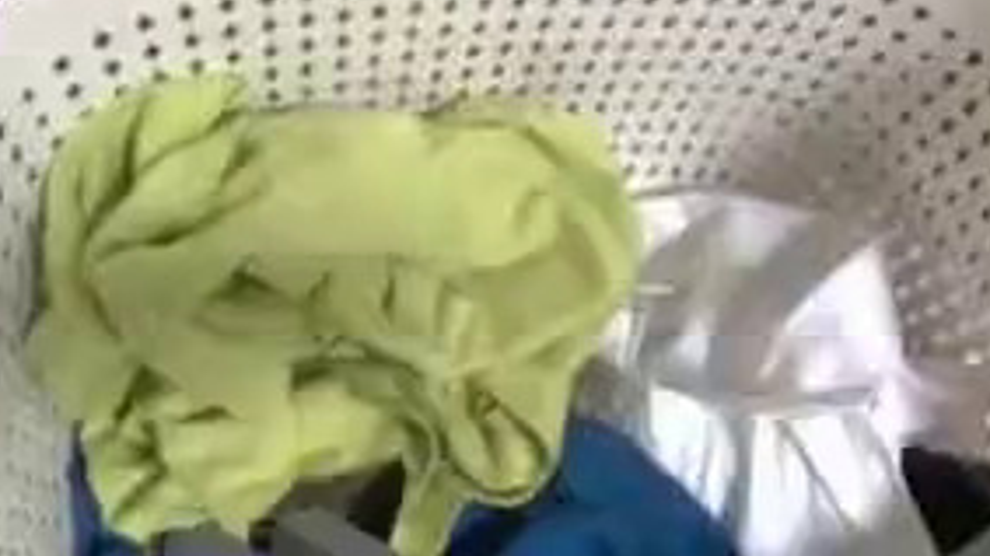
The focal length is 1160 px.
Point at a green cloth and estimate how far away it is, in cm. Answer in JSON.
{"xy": [337, 278], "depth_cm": 38.6}
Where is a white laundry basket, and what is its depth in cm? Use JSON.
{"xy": [834, 47], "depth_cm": 45.3}
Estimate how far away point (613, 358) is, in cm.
48.5
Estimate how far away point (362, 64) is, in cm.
41.9
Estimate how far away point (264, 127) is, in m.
0.395
